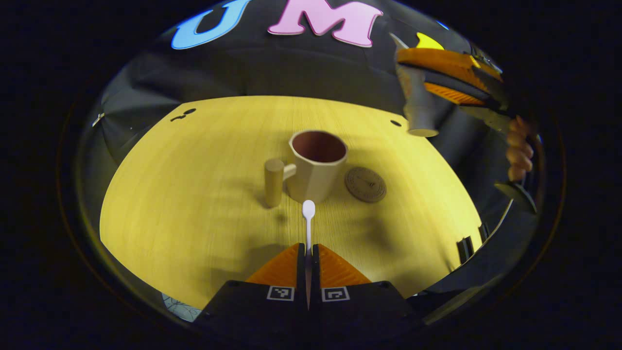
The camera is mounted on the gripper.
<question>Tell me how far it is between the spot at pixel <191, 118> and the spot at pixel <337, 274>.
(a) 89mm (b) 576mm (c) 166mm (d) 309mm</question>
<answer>b</answer>
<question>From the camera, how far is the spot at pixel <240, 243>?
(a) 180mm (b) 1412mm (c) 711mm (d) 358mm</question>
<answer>a</answer>
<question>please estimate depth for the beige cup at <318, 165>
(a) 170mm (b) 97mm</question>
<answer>a</answer>
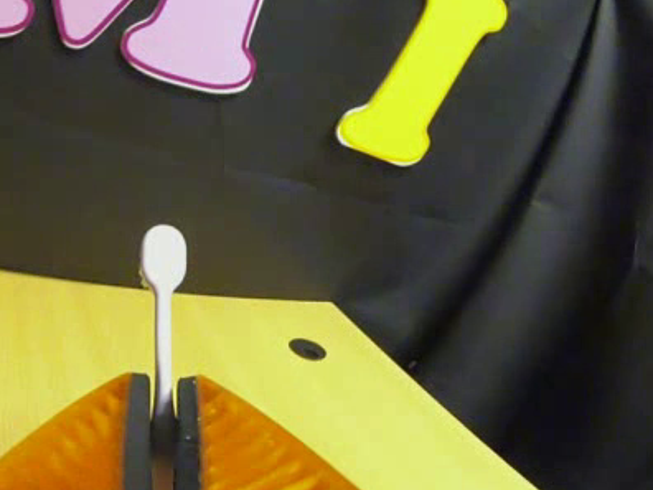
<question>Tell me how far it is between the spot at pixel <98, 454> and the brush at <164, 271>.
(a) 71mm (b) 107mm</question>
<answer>a</answer>
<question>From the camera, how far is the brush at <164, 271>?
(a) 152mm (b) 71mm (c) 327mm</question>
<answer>a</answer>
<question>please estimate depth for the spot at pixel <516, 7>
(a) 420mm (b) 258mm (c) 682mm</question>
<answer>c</answer>
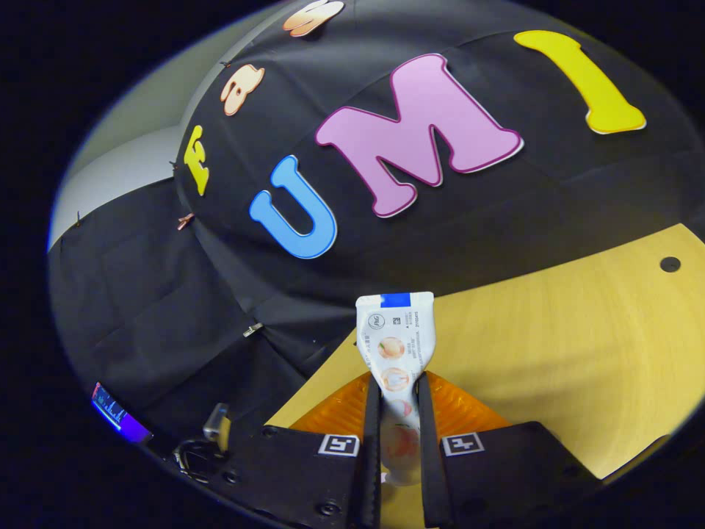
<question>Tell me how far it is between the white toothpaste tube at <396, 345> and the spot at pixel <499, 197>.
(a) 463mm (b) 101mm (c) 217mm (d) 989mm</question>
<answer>a</answer>
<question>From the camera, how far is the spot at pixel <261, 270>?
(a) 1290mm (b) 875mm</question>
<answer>b</answer>
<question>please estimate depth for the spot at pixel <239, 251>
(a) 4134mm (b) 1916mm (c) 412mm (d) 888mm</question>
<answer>d</answer>
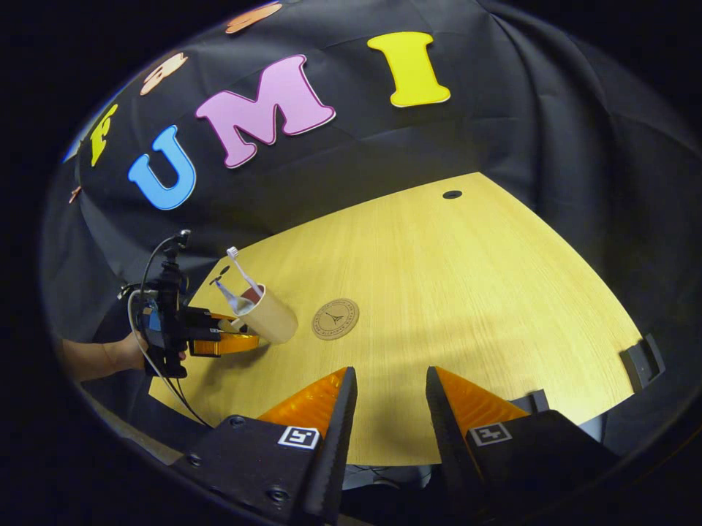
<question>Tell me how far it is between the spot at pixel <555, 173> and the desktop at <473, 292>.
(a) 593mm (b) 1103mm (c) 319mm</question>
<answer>a</answer>
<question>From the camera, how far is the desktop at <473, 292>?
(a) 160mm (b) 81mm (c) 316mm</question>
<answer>c</answer>
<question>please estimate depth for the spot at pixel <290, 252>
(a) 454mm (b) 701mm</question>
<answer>b</answer>
